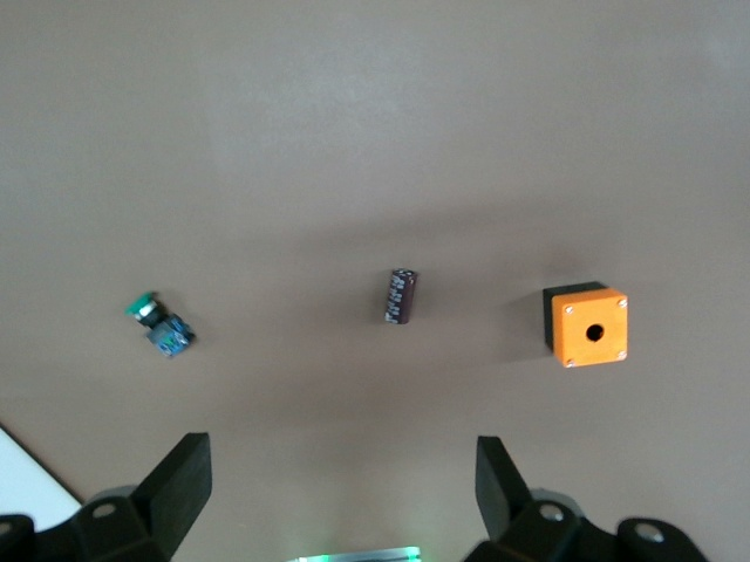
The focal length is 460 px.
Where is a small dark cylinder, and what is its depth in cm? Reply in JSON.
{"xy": [400, 294], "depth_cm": 53.0}
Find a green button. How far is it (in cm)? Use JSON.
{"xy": [159, 324], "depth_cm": 53.5}
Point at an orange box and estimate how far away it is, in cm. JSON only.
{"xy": [588, 324], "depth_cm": 50.5}
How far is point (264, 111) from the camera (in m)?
0.50
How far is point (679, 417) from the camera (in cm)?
61.4
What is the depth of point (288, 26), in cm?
47.2
